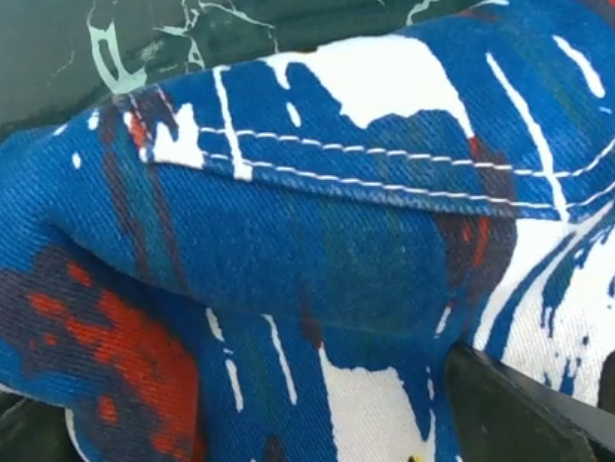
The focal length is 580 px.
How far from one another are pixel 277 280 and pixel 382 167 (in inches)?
0.97

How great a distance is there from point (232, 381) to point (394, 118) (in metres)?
0.065

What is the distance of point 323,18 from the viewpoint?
16.2 cm

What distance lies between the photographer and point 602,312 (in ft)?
0.412

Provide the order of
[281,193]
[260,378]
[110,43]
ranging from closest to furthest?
[281,193], [260,378], [110,43]

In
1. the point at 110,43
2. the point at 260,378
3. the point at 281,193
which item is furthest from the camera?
the point at 110,43

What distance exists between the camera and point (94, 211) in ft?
0.285

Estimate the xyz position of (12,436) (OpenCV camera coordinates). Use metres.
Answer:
(-0.048, 0.033, 0.090)

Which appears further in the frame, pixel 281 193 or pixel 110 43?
pixel 110 43

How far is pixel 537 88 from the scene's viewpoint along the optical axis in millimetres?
105

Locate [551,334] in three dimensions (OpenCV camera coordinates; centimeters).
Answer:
(5.2, 2.2, 12.5)

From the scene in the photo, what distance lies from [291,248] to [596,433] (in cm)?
5.4

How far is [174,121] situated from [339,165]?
0.087ft

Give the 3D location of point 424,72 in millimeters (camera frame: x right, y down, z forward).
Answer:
(20, -27, 104)

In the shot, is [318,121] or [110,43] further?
[110,43]

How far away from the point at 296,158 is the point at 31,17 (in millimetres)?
114

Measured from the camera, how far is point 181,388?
0.111 meters

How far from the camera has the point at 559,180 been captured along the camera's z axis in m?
0.101

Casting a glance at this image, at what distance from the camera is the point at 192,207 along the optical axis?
88 millimetres

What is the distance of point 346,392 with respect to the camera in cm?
12.9

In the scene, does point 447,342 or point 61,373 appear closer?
point 61,373

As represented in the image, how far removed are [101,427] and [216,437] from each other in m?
0.033

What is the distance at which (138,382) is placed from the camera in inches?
3.98
